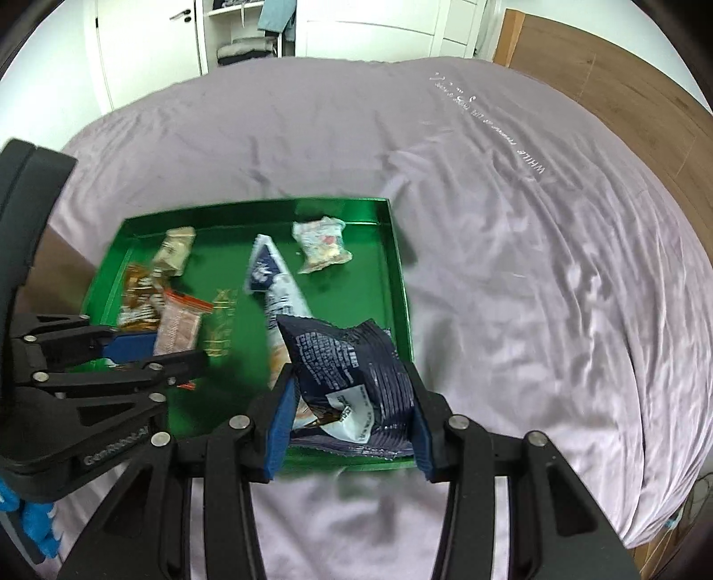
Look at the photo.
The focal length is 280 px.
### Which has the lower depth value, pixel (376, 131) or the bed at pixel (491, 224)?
Going with the bed at pixel (491, 224).

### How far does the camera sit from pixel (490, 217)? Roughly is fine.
27 cm from the camera.

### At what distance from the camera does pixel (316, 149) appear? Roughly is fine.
Looks like 31 cm.

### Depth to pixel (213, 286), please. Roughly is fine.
The depth is 22 cm.

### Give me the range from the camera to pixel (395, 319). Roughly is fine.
21 cm.

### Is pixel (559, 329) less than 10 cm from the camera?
no

